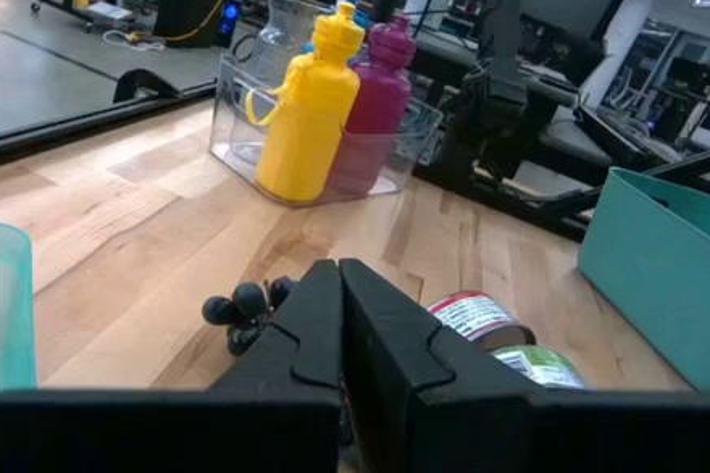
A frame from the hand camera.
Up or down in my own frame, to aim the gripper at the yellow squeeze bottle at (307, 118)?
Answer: down
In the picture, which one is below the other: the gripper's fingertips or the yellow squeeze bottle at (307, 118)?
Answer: the gripper's fingertips
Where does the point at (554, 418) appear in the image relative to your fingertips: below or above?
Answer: below
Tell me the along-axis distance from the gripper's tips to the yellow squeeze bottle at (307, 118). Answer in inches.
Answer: ~15.4 inches
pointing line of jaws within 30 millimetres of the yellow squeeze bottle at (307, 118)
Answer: no
